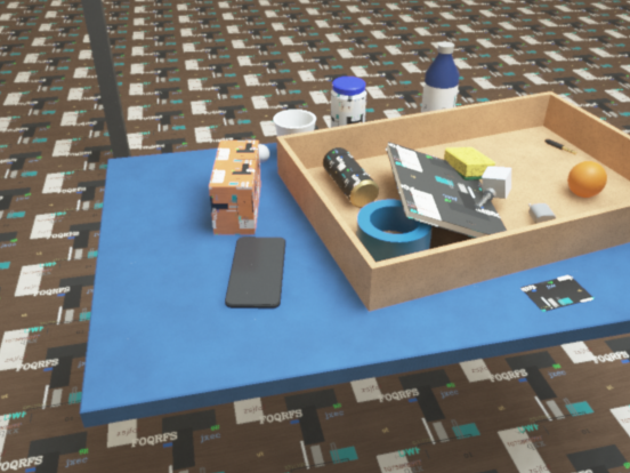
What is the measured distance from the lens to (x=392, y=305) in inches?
33.18

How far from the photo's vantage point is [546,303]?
2.780 ft

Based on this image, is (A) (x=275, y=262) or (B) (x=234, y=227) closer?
(A) (x=275, y=262)

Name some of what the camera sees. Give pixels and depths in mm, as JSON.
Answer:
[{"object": "card", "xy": [556, 293], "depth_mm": 865}, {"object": "box", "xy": [235, 187], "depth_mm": 923}, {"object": "book", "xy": [441, 194], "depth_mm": 964}, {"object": "bottle", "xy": [441, 81], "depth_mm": 1169}]

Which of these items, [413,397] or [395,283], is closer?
[395,283]

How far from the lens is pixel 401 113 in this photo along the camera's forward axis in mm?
2828

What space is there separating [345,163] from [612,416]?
94.2cm

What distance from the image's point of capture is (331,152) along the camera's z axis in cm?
109.1

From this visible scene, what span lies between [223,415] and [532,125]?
0.96m

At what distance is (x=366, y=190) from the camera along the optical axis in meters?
1.01

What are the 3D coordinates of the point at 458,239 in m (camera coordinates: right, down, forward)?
(0.226, 0.004, 0.964)

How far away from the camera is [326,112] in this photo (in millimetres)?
2834

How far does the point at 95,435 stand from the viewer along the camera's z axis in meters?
1.40

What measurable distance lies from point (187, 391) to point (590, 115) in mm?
913

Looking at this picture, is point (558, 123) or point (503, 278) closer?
point (503, 278)

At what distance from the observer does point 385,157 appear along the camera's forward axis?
118.2 centimetres

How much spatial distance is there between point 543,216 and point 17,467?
3.934ft

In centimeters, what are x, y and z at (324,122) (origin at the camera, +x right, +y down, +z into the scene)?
(4.4, -51.3, 274.4)
